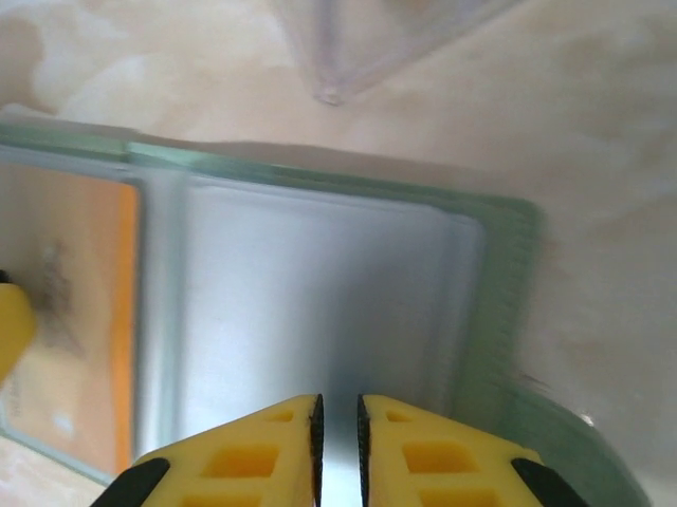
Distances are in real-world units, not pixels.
The spot at pixel (405, 87) lies at a distance from the spot at pixel (249, 395) of about eight centimetres.
The camera's distance to the spot at pixel (405, 87) comes out to nine centimetres.
The spot at pixel (66, 61) sits eleven centimetres from the camera.
